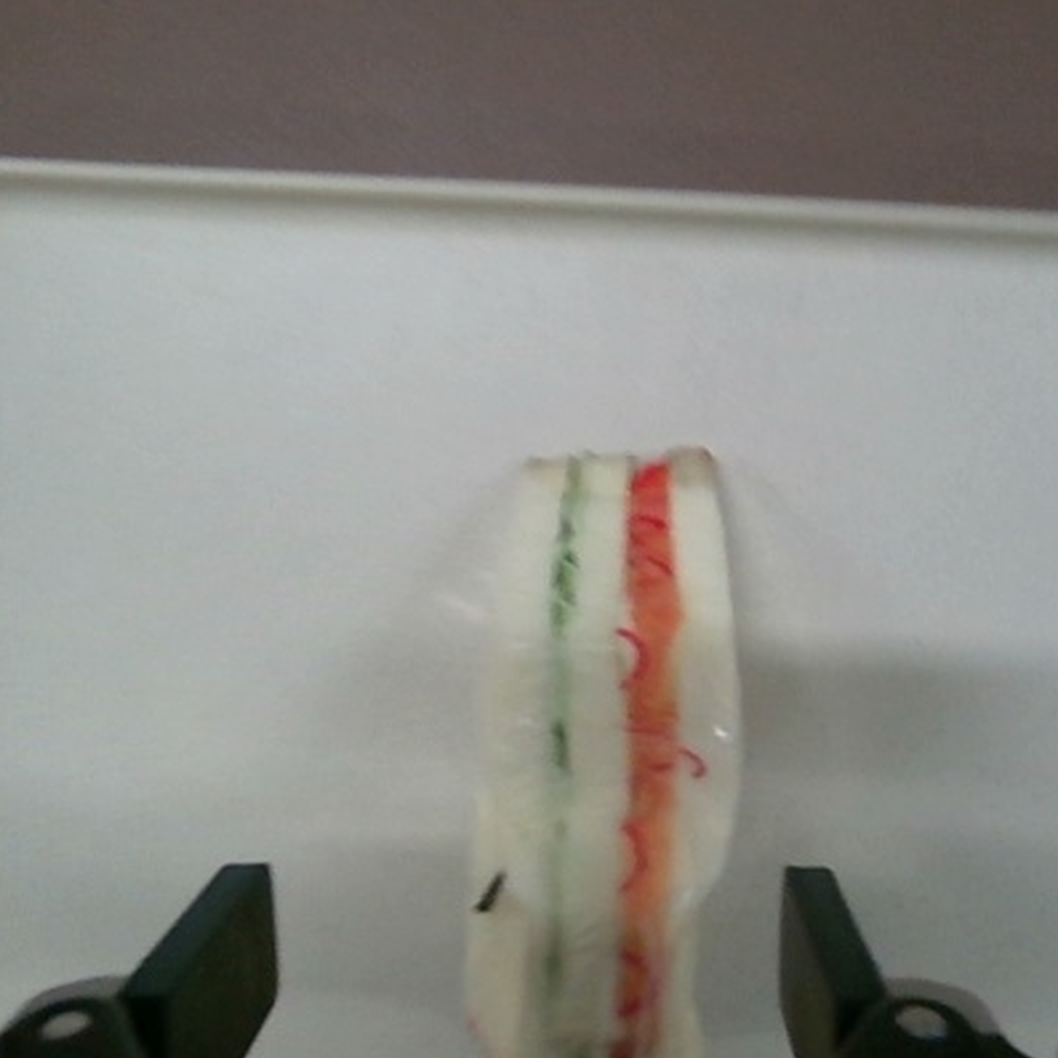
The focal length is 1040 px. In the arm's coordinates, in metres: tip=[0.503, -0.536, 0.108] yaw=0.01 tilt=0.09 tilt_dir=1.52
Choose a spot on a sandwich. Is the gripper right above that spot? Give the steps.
Sandwich: at (606, 795)
Spot straight below the gripper: (550, 802)
Gap right in the picture ≈ 0.011 m
Gap up in the picture ≈ 0.001 m
Picture right, in the arm's axes = (cos(yaw), sin(yaw)) = (cos(0.01), sin(0.01)) = (1.000, 0.010)
Picture up, in the arm's axes = (-sin(yaw), cos(yaw)) = (-0.010, 1.000)
Move = gap right × picture right + gap up × picture up = 0.011 × (1.000, 0.010) + 0.001 × (-0.010, 1.000) = (0.011, 0.001) m
Target = tip + move = (0.503, -0.536) + (0.011, 0.001) = (0.514, -0.535) m
Length of the move = √(0.011² + 0.001²) = 0.011 m
Lined up (within 0.02 m)? 0.011 < 0.02, so yes
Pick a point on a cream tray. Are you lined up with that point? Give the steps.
Cream tray: at (155, 582)
Spot straight below the gripper: (550, 802)
Gap right in the picture ≈ -0.103 m
Gap up in the picture ≈ 0.042 m
Picture right, in the arm's axes = (cos(yaw), sin(yaw)) = (cos(0.01), sin(0.01)) = (1.000, 0.010)
Picture up, in the arm's axes = (-sin(yaw), cos(yaw)) = (-0.010, 1.000)
Move = gap right × picture right + gap up × picture up = -0.103 × (1.000, 0.010) + 0.042 × (-0.010, 1.000) = (-0.103, 0.041) m
Target = tip + move = (0.503, -0.536) + (-0.103, 0.041) = (0.400, -0.495) m
Length of the move = √((-0.103)² + 0.041²) = 0.111 m
Lined up (within 0.02 m)? 0.111 ≥ 0.02, so no
